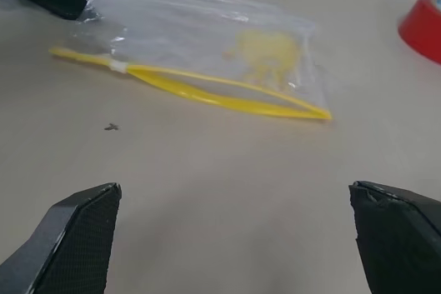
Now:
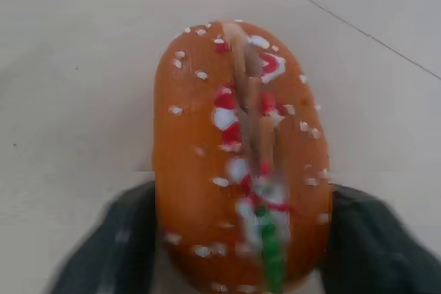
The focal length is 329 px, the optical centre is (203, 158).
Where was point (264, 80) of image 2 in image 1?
out of view
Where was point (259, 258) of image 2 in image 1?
out of view
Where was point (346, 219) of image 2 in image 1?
on the gripper
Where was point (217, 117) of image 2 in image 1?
out of view
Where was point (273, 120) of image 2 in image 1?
out of view
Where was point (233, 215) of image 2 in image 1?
out of view
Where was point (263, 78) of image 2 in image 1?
out of view
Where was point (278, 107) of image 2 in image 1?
out of view
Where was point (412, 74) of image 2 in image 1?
out of view
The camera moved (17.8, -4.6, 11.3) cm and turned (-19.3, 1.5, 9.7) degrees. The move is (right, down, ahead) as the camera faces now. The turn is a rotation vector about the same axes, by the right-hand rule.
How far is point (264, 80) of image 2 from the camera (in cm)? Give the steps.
In image 1: out of view, so can't triangulate
Depth by eye: about 8.4 cm
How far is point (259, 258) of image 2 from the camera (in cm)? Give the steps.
In image 1: out of view, so can't triangulate
Depth by eye: about 7.1 cm
